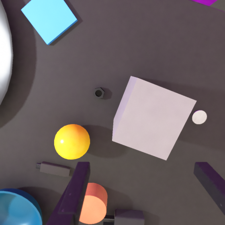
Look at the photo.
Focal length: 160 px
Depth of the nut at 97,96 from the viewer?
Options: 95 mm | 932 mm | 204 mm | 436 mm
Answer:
204 mm
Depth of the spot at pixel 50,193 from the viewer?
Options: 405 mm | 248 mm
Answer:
248 mm
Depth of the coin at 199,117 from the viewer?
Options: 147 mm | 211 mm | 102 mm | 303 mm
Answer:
211 mm
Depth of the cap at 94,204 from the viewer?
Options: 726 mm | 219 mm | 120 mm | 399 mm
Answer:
219 mm
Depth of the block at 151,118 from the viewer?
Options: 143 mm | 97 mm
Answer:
143 mm
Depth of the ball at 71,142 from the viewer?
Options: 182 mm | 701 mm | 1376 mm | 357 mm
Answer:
182 mm
